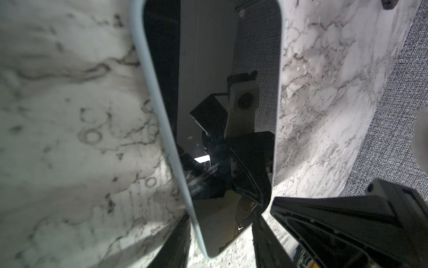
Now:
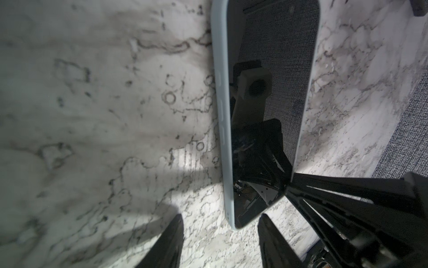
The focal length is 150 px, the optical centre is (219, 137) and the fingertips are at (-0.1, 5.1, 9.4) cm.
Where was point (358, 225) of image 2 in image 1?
[347, 241]
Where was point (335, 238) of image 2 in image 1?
[324, 255]
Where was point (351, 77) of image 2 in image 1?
[325, 77]
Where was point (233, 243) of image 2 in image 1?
[212, 267]
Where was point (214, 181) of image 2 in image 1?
[178, 214]
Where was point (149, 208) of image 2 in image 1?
[90, 266]
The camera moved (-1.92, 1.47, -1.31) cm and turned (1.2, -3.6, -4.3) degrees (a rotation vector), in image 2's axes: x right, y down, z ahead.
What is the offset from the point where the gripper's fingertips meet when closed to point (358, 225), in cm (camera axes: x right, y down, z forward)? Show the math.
In image 1: (347, 241)
Lens distortion: small
Without the rotation = (347, 241) rotated by (-1.2, 3.6, 4.3) degrees = (357, 262)
Parallax in y = 262 − 225 = 37 px
Pixels from centre = 262 − 137 = 125 px
Depth = (focal length × move down − pixels from centre × move ahead) / parallax = (150 × 1.47 − 125 × (-1.31)) / 37 = (220.5 − (-163.75)) / 37 = 384.25 / 37 = 10.4 cm
Right of the camera ≈ 9.7 cm
Down from the camera ≈ 5.7 cm
From the fingertips = (right, down, depth) − fingertips = (9.7, 5.7, 10.4) − (-0.1, 5.1, 9.4) = (9.8, 0.6, 1.0) cm
Between the fingers? no
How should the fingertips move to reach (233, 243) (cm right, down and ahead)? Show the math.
In image 1: (212, 267)
Lens distortion: small
Without the rotation = (212, 267) rotated by (-1.2, 3.6, 4.3) degrees = (211, 272)
Parallax in y = 272 − 243 = 29 px
Pixels from centre = 272 − 137 = 135 px
Depth = (focal length × move down − pixels from centre × move ahead) / parallax = (150 × 1.47 − 135 × (-1.31)) / 29 = (220.5 − (-176.85)) / 29 = 397.35 / 29 = 13.7 cm
Right of the camera ≈ 1.2 cm
Down from the camera ≈ 9.1 cm
From the fingertips = (right, down, depth) − fingertips = (1.2, 9.1, 13.7) − (-0.1, 5.1, 9.4) = (1.3, 4.0, 4.3) cm
Between the fingers? no
